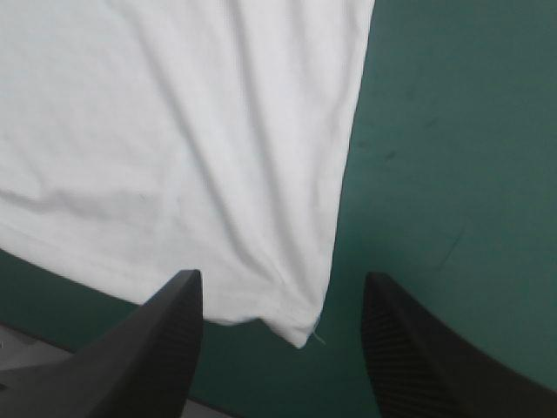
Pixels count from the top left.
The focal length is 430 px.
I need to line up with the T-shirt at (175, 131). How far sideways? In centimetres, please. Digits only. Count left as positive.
+6.8
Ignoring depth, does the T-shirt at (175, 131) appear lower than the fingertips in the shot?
no
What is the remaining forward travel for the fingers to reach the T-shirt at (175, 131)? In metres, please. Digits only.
0.172
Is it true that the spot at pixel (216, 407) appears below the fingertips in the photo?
yes
